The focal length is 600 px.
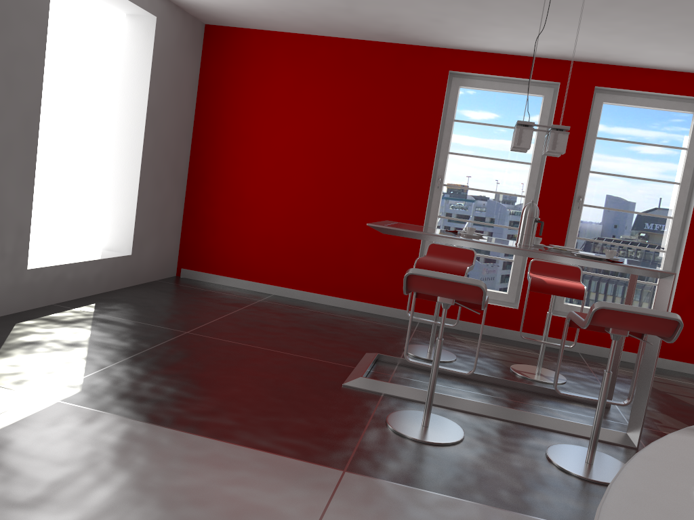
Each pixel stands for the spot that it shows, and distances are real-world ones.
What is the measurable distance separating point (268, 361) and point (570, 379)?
233cm

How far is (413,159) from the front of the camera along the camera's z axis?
5.75 metres

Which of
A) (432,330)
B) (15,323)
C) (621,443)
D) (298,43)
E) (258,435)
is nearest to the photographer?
(258,435)

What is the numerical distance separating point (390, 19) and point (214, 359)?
310 centimetres

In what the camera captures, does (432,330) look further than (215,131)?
No

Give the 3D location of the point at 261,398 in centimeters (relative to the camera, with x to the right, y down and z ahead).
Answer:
(-46, 75, 326)

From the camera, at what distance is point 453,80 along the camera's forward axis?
18.7 ft

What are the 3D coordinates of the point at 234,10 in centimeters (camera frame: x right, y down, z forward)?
(-101, -224, 539)

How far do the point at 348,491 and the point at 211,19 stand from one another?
4937 millimetres

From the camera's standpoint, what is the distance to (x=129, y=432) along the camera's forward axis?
2.62 meters

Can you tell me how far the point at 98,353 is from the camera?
358cm

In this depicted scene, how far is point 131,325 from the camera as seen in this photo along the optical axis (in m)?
4.28

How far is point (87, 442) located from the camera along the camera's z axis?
2482mm

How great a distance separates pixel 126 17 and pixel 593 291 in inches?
193

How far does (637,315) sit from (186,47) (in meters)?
4.78

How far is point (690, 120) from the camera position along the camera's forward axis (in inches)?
210

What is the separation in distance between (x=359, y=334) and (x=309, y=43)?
2903 mm

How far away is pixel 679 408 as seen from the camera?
4.25 m

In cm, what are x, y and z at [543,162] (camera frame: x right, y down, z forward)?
(184, -91, 563)

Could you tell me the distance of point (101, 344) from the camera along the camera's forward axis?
148 inches

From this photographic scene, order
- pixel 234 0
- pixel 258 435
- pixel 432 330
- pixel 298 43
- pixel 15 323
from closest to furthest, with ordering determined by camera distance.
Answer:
pixel 258 435
pixel 15 323
pixel 432 330
pixel 234 0
pixel 298 43

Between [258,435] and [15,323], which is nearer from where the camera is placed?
[258,435]

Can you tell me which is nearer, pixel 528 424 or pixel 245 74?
pixel 528 424
